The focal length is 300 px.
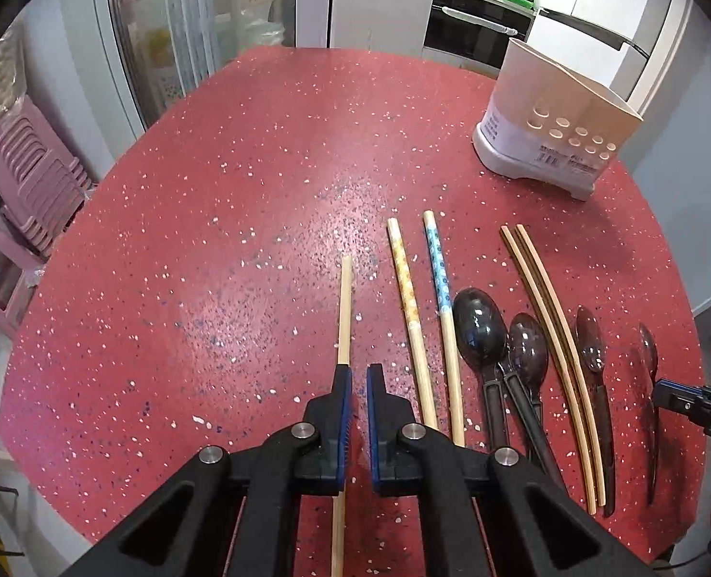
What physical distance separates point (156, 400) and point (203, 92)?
1.225 ft

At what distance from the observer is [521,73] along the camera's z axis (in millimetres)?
172

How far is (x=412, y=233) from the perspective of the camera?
0.577 feet

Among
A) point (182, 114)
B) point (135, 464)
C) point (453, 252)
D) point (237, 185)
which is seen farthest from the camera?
point (182, 114)

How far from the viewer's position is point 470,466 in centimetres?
6.2

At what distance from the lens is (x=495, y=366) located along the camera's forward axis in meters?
0.14

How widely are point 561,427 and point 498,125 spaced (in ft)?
0.82

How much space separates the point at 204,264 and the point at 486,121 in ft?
0.90

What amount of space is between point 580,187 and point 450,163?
5.92 inches

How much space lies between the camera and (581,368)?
0.14 m

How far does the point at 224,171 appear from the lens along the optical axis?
0.656 ft

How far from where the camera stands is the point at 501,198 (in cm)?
20.2

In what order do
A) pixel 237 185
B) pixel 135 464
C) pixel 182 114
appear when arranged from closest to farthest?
pixel 135 464 < pixel 237 185 < pixel 182 114

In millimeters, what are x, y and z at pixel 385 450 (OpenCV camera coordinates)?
(8, 43, 70)

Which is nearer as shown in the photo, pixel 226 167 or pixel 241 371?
pixel 241 371

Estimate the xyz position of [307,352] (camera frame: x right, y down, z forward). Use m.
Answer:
(-0.023, 0.030, 0.137)

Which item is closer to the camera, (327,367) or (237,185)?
(327,367)

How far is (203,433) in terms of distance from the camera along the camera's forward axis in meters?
0.11

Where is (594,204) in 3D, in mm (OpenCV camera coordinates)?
(239, -87, 218)

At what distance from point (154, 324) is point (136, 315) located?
0.02 m

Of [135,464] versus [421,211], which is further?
[421,211]

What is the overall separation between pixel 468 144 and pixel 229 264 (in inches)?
8.87

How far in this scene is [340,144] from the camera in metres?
0.22
